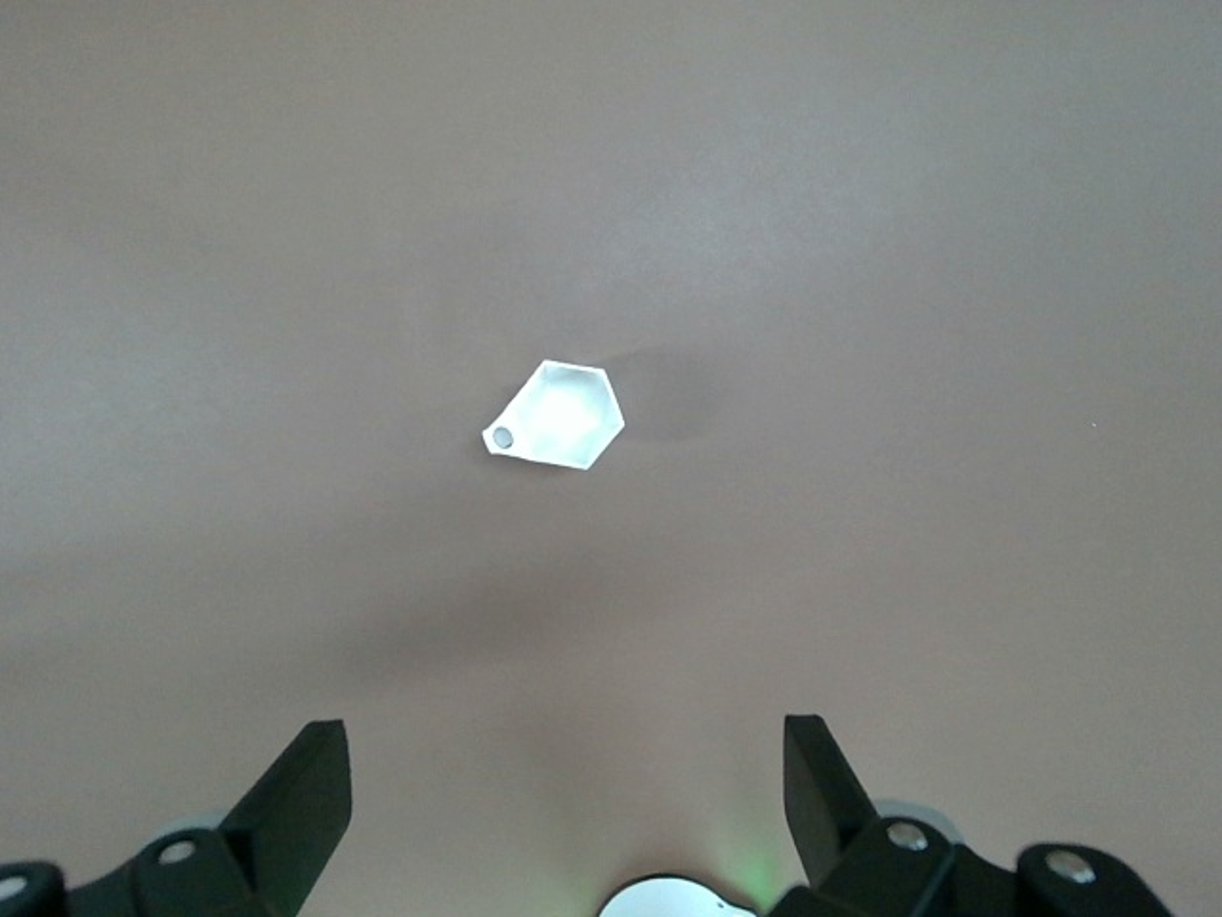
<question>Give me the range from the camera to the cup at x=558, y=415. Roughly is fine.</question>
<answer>Approx. 65cm</answer>
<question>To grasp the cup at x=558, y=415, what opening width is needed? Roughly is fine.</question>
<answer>Approx. 10cm</answer>
